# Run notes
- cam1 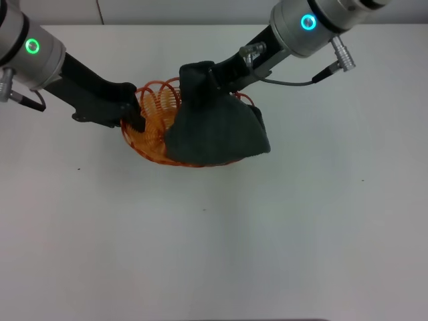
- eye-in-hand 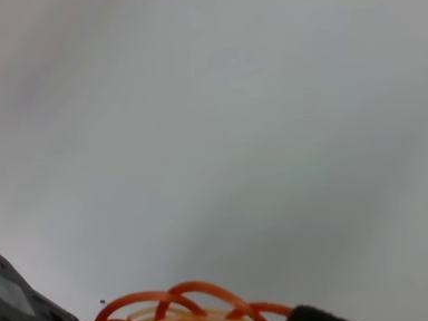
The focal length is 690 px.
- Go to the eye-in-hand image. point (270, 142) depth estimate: 373 mm
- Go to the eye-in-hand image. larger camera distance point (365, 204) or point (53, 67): point (53, 67)
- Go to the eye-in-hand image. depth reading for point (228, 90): 389 mm
